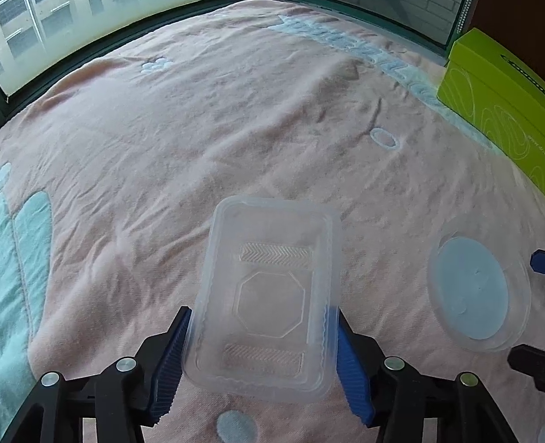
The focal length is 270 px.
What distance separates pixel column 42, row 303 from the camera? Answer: roughly 125 mm
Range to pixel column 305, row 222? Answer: roughly 162 mm
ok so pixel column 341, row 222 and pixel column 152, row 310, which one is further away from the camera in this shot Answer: pixel column 341, row 222
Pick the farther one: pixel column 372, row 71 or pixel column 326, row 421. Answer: pixel column 372, row 71
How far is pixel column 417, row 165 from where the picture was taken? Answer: roughly 200 mm
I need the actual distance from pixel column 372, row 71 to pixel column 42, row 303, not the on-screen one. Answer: roughly 391 mm
